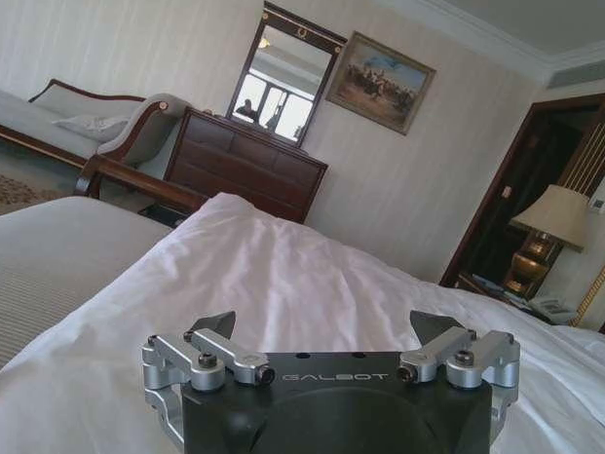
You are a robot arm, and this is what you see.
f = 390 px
Ranking the surface at (136, 272) and the surface at (335, 210) by depth, the farther comes out as the surface at (335, 210).
The estimated depth of the surface at (465, 27) from the camera is 3.28 m.
Between the surface at (504, 131) and the surface at (184, 229), the one lying at greater depth is the surface at (504, 131).
By my estimate, the surface at (287, 17) is 3.09 m from the camera.
In this image, the depth of the surface at (268, 148) is roughly 2.93 m.
